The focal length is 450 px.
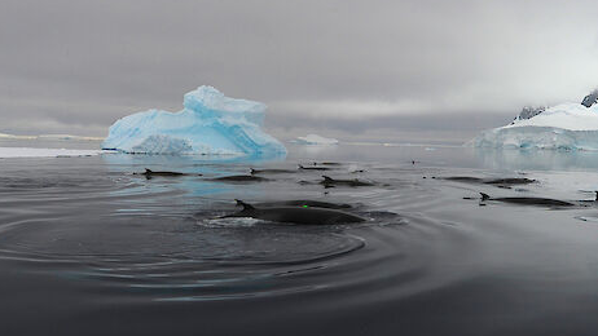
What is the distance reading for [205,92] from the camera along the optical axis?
6130cm

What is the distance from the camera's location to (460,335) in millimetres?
4520

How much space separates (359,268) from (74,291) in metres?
3.84

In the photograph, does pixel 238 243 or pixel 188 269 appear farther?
pixel 238 243

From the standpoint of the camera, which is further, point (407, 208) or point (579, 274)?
point (407, 208)

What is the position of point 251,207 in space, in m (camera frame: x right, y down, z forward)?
(-1.13, 1.04, 12.14)

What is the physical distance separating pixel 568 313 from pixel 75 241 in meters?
8.59

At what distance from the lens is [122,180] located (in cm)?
2492

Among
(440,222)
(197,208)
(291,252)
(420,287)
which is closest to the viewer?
(420,287)

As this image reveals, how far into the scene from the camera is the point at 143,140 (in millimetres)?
60990

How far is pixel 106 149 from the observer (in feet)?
226

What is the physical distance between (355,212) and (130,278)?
754 centimetres

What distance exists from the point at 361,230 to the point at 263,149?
204 ft

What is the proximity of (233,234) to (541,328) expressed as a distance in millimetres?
6650

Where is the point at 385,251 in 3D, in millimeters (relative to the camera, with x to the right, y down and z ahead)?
(1647, 1583, 8381)

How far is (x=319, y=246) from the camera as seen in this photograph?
28.7 ft

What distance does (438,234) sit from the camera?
1008cm

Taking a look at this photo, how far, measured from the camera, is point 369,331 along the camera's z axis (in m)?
4.70

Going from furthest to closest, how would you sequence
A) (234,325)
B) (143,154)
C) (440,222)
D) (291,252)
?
1. (143,154)
2. (440,222)
3. (291,252)
4. (234,325)

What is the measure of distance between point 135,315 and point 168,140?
186 ft

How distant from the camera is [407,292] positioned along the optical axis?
5.93 metres

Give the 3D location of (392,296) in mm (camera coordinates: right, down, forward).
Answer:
(1242, 1689, 5790)
